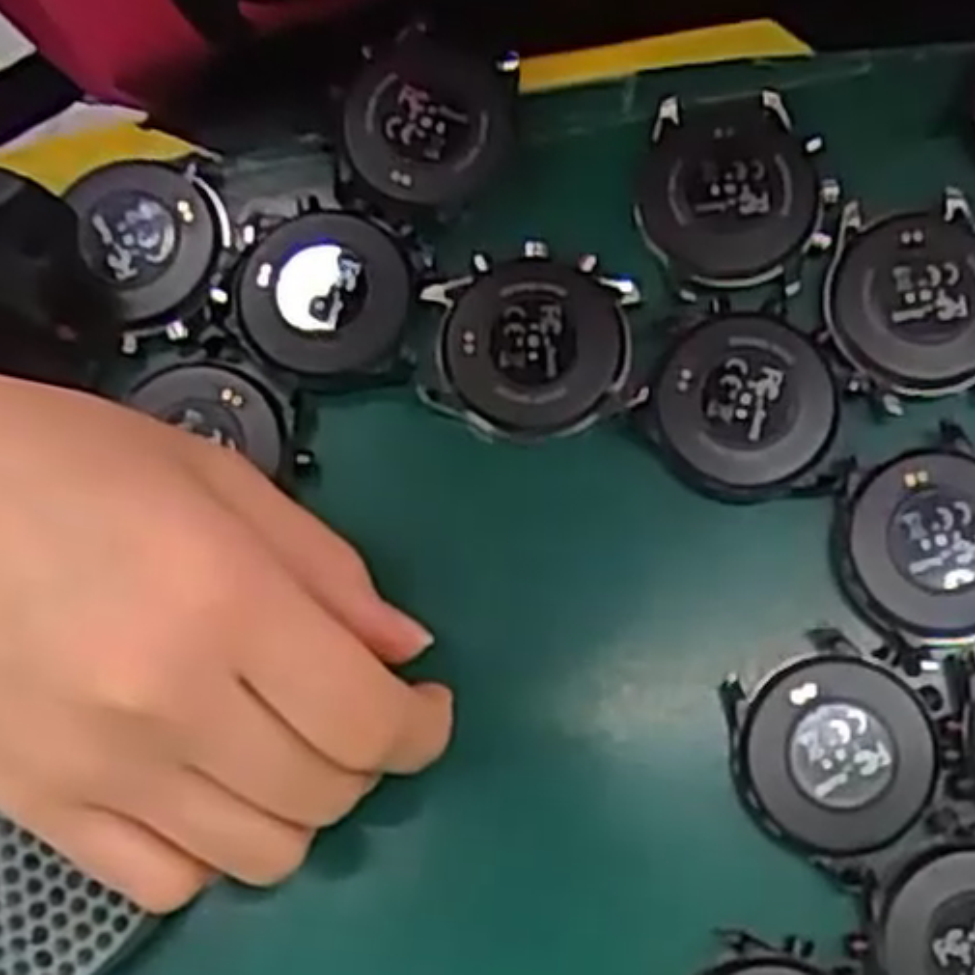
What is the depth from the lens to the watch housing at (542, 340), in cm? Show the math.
Edge pixels: (422, 298), (640, 298)
Real size across the line of sight ≈ 5.2 cm
Size in the image = 640 − 422 = 218 px
Focal length ≈ 1400 px
Distance = focal length × real size / size in the image = 1400 × 5.2 / 218 = 33.4 cm
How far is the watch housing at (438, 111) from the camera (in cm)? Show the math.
Edge pixels: (427, 33), (427, 210)
Real size across the line of sight ≈ 4.3 cm
Size in the image = 210 − 33 = 177 px
Distance = focal length × real size / size in the image = 1400 × 4.3 / 177 = 34.0 cm
